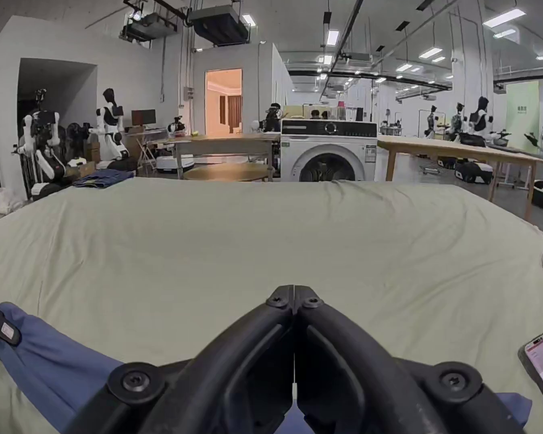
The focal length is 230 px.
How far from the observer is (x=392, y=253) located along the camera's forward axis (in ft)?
1.377

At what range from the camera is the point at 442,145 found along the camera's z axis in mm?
1168

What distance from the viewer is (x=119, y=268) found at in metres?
0.386

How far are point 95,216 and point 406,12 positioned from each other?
962.4cm

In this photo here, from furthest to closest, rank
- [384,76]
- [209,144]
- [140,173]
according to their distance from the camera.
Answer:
[384,76], [140,173], [209,144]

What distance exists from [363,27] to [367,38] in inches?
16.88

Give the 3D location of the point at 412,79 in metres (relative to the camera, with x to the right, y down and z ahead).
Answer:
(4.626, -4.426, 5.605)

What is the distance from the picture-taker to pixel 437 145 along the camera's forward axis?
1.118 metres

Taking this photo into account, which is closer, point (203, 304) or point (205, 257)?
point (203, 304)

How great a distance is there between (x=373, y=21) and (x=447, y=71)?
10.798 feet

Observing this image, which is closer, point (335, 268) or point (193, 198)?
point (335, 268)

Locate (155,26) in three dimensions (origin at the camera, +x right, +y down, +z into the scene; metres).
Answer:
(-2.969, -4.390, 3.747)

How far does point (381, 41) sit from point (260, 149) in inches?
337.94

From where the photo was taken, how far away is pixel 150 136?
4384mm

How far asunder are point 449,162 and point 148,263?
17.727 feet

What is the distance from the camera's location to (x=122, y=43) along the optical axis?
3589 mm

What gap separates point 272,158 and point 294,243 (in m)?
1.230

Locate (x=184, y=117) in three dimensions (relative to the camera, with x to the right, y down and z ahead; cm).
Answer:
(-246.0, -267.5, 567.0)

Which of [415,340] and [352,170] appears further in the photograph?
[352,170]

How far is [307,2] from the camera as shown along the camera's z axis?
17.242 feet

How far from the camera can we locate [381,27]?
18.801 ft

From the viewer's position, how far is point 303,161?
1.330 meters

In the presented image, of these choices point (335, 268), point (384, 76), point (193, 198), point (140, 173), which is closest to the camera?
point (335, 268)
